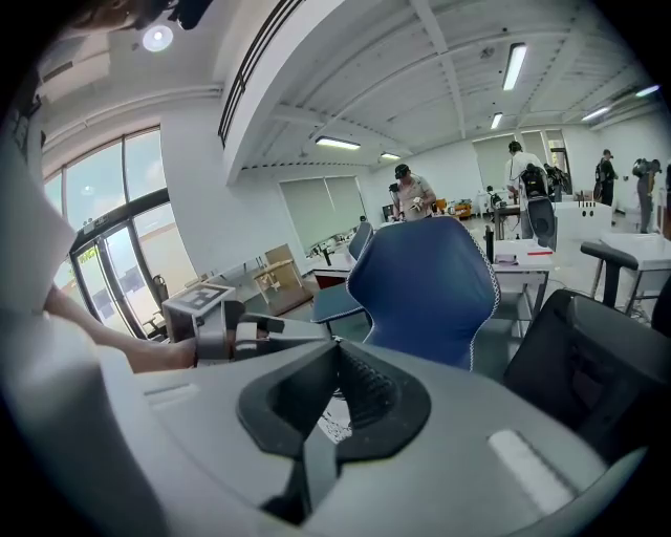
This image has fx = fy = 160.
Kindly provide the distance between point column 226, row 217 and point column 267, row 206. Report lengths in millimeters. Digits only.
948
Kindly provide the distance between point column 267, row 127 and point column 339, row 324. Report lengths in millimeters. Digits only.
2850
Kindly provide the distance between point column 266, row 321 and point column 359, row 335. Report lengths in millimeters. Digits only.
1159
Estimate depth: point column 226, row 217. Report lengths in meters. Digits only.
2.75
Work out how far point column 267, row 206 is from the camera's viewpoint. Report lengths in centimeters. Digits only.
333
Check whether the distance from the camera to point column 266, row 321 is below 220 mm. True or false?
true
